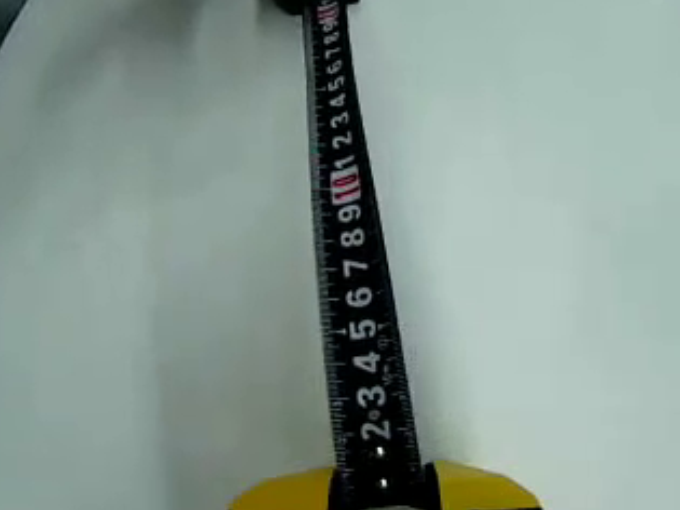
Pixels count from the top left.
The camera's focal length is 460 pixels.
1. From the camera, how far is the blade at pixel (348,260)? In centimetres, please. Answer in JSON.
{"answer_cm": 13.3}
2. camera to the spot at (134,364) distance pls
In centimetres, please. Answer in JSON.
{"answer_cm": 15.9}
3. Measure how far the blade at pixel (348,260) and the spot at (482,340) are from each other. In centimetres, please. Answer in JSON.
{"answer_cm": 4.8}
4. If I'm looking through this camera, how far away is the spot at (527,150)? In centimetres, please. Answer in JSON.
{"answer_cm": 15.6}
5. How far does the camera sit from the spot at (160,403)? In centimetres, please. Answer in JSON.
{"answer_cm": 15.1}
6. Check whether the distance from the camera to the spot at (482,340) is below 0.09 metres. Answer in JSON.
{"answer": false}
